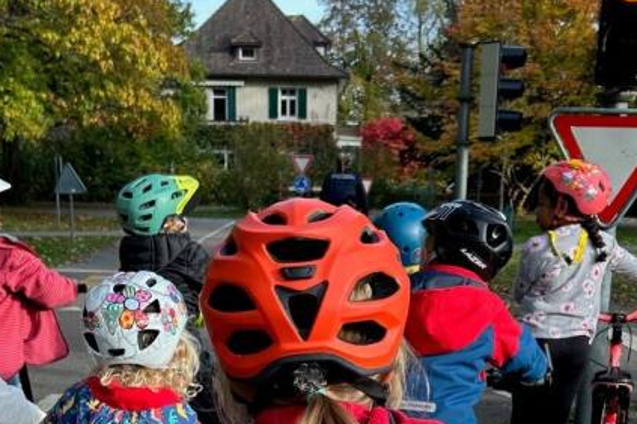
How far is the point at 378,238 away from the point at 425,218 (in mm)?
1737

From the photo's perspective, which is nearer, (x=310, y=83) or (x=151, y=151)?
(x=151, y=151)

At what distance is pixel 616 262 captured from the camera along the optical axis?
411 cm

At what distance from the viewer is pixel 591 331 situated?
13.6ft

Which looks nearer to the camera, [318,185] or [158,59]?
[158,59]

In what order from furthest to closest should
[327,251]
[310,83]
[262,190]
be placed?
[310,83], [262,190], [327,251]

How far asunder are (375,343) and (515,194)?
2389cm

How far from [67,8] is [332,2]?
42.2 meters

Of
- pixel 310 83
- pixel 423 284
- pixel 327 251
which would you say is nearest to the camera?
pixel 327 251

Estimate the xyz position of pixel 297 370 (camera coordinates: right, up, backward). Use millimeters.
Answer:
(-38, -285, -1426)

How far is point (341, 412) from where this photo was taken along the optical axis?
4.46 feet

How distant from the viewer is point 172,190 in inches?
170

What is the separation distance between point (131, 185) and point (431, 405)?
2.40 meters

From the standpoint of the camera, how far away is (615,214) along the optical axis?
16.4 ft

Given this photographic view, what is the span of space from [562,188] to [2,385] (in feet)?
9.00

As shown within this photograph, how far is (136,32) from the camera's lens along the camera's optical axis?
18.4 meters

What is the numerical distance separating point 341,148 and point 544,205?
37197 millimetres

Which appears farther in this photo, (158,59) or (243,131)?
(243,131)

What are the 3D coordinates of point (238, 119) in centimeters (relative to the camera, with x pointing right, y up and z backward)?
(-457, 529, -4515)

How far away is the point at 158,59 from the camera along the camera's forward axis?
18828 mm

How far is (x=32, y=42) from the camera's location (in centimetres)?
1926

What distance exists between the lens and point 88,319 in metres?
2.61

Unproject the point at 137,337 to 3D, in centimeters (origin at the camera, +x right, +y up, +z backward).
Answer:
(-59, -41, -258)
